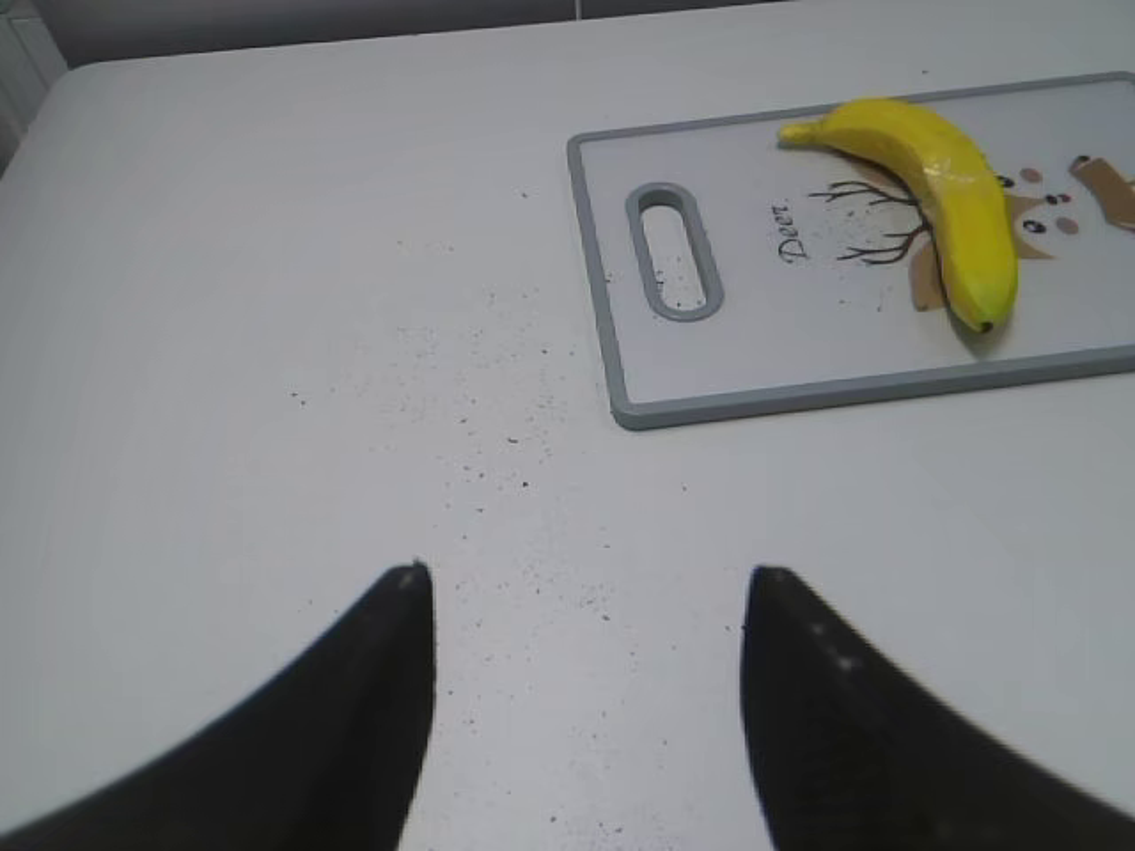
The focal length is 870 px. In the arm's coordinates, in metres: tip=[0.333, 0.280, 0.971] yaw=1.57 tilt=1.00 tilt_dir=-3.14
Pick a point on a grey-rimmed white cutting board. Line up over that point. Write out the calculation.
Grey-rimmed white cutting board: at (813, 323)
Where the gripper would land: below the picture
Gap right in the picture ≈ 0.115 m
Gap up in the picture ≈ 0.247 m
Picture right, in the arm's axes = (cos(yaw), sin(yaw)) = (cos(1.57), sin(1.57)) = (0.001, 1.000)
Picture up, in the arm's axes = (-sin(yaw), cos(yaw)) = (-1.000, 0.001)
Move = gap right · picture right + gap up · picture up = 0.115 · (0.001, 1.000) + 0.247 · (-1.000, 0.001) = (-0.247, 0.115) m
Goal = tip + move = (0.333, 0.280) + (-0.247, 0.115) = (0.086, 0.395) m
Distance to move = √((-0.247)² + 0.115²) = 0.272 m
Lined up before moving (within 0.02 m)? 0.272 ≥ 0.02, so no
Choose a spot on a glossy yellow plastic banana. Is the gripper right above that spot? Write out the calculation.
Glossy yellow plastic banana: at (905, 137)
Where the gripper would land: below the picture
Gap right in the picture ≈ 0.175 m
Gap up in the picture ≈ 0.357 m
Picture right, in the arm's axes = (cos(yaw), sin(yaw)) = (cos(1.57), sin(1.57)) = (0.001, 1.000)
Picture up, in the arm's axes = (-sin(yaw), cos(yaw)) = (-1.000, 0.001)
Move = gap right · picture right + gap up · picture up = 0.175 · (0.001, 1.000) + 0.357 · (-1.000, 0.001) = (-0.357, 0.175) m
Goal = tip + move = (0.333, 0.280) + (-0.357, 0.175) = (-0.024, 0.455) m
Distance to move = √((-0.357)² + 0.175²) = 0.398 m
Lined up (within 0.02 m)? 0.398 ≥ 0.02, so no
